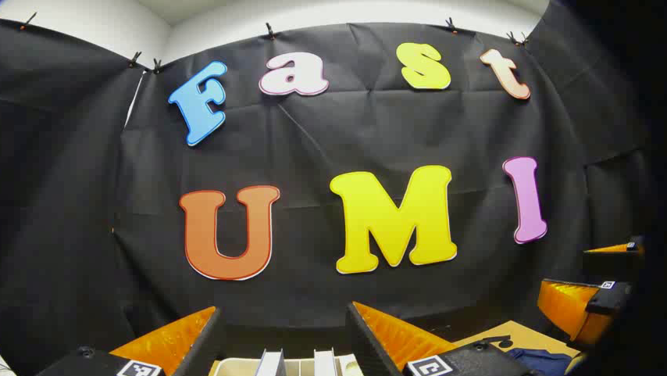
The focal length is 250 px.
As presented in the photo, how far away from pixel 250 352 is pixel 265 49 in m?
1.032

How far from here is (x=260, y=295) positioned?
53.3 centimetres

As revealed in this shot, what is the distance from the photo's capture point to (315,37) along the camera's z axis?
659 millimetres

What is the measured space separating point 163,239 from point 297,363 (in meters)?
0.469

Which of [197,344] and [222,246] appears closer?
[197,344]

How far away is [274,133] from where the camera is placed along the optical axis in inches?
23.20

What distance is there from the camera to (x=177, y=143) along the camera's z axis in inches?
21.82

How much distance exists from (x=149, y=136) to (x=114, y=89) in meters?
0.224

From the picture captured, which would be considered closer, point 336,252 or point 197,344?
point 197,344

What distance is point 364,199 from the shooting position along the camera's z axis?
574mm

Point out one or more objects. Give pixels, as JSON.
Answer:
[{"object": "dark blue schoolbag", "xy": [539, 363]}]

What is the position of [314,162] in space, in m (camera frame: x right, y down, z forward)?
(-0.045, -0.070, 0.587)

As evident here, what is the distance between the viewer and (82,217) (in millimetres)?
358

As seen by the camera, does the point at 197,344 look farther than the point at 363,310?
No

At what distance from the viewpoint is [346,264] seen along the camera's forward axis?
553 mm

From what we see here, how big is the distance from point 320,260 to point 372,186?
0.762 ft

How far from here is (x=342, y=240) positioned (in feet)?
1.853

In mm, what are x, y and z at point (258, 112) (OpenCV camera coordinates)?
(-188, -227, 593)
